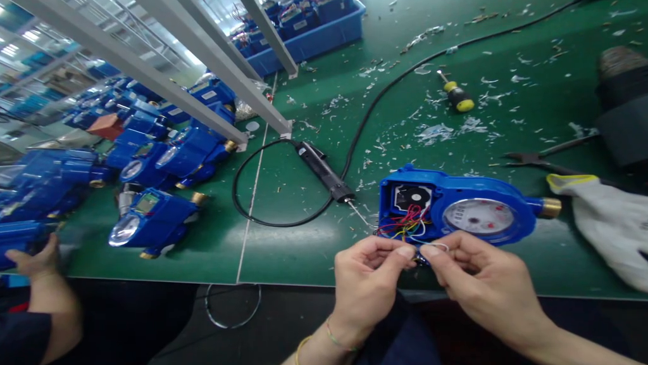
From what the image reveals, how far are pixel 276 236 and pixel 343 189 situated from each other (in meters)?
0.169

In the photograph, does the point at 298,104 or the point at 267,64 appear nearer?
the point at 298,104

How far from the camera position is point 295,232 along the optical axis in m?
0.355

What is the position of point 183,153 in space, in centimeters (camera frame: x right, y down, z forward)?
(-30.2, -8.4, 43.5)

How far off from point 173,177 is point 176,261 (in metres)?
0.285

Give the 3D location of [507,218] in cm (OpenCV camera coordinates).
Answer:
(17.8, 4.7, 19.0)

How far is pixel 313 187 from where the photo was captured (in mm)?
388

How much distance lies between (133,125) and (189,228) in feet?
1.586

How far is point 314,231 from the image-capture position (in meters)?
0.342

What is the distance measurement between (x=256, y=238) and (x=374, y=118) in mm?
403

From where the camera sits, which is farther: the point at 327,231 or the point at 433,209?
the point at 327,231

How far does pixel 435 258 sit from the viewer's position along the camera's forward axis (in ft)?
0.613

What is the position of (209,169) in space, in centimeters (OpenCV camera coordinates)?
(-27.2, -4.1, 47.9)

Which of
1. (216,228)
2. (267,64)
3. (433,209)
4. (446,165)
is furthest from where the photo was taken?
(267,64)

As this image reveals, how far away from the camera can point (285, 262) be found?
329mm

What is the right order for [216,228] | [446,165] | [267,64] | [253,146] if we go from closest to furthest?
[446,165]
[216,228]
[253,146]
[267,64]

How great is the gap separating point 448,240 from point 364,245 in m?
0.081

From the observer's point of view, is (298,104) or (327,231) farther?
(298,104)

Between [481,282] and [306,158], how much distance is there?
327 millimetres

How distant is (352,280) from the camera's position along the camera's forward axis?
0.620 feet

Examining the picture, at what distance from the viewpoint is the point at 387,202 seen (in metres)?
0.253

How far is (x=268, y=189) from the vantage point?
0.425 meters

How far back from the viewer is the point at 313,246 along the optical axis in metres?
0.326
